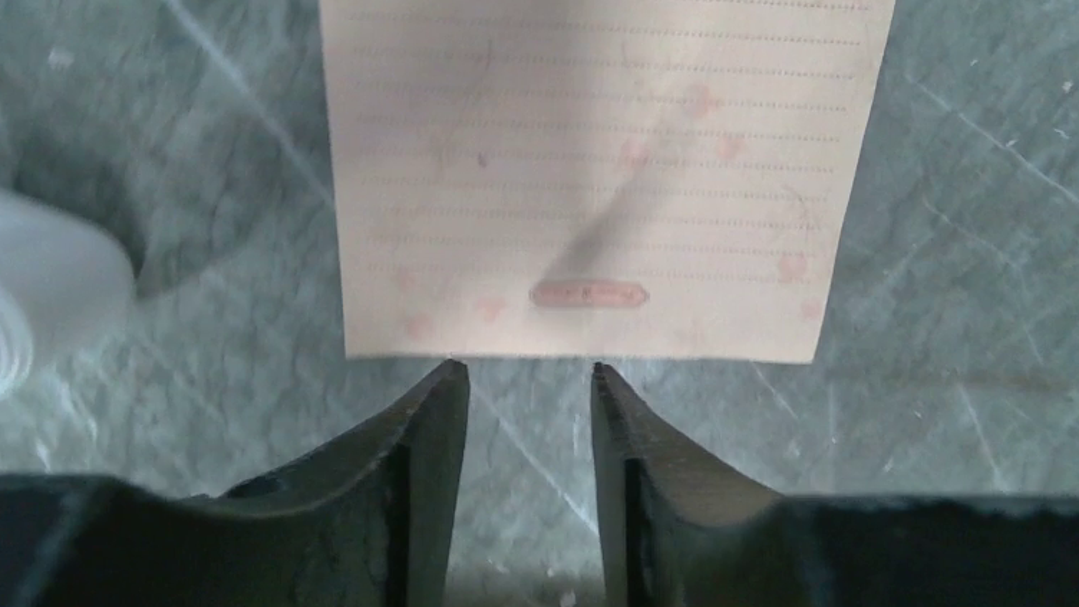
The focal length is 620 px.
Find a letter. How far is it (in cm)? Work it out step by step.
Position in the image: (609, 152)
Endpoints: (332, 157), (858, 157)
Size in the image = 858 − 332 = 526 px
Physical size ≈ 14.2 cm
Distance = focal length × physical size / size in the image = 620 × 14.2 / 526 = 16.7 cm
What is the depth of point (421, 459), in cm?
9.8
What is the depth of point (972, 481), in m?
0.210
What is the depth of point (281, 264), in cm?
17.7
